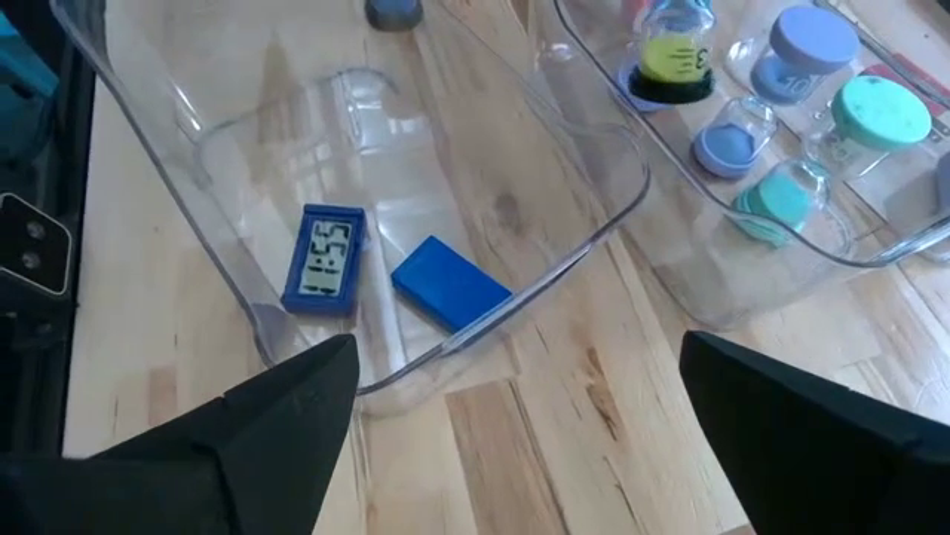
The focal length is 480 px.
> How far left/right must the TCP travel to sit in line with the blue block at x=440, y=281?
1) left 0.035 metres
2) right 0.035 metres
1)
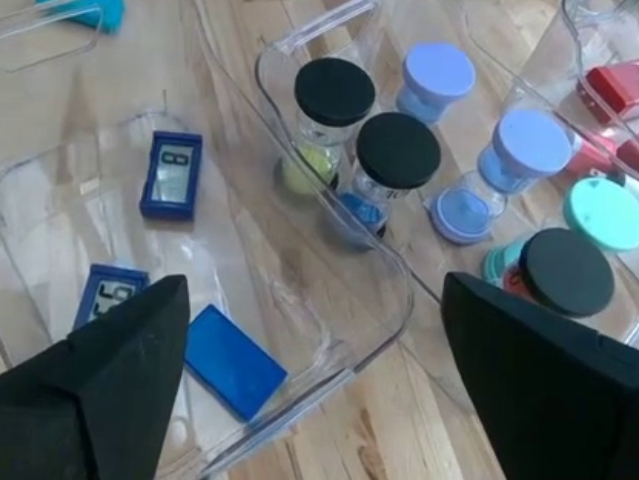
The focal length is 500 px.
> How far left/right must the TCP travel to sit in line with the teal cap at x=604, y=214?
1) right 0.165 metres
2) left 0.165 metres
1)
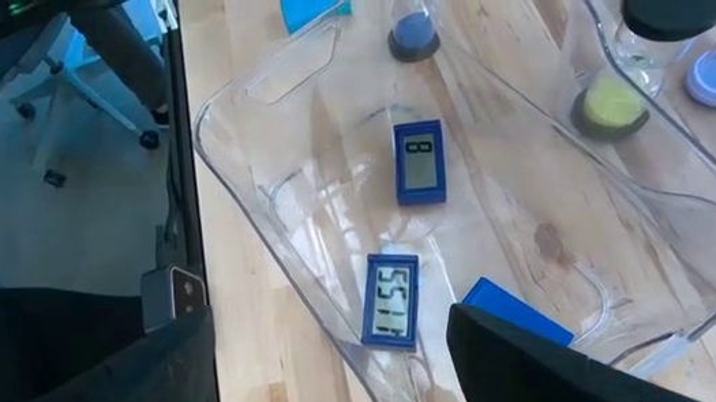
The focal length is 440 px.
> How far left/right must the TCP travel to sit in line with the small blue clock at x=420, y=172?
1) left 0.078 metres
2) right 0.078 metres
2)
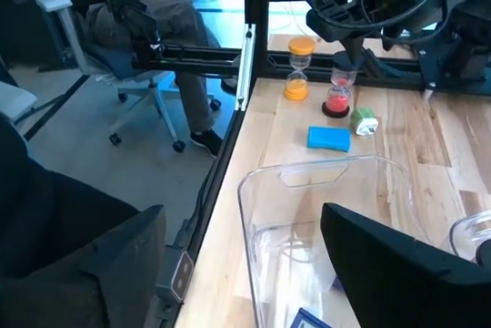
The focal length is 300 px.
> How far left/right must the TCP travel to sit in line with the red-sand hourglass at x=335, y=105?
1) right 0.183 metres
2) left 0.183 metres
1)
